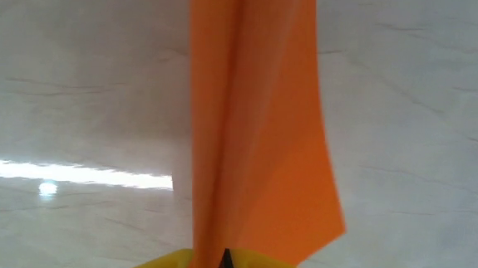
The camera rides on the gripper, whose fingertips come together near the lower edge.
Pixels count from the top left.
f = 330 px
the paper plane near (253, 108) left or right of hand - Right.
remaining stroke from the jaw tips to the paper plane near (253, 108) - 6 centimeters.
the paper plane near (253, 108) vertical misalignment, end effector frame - 3 centimeters up.
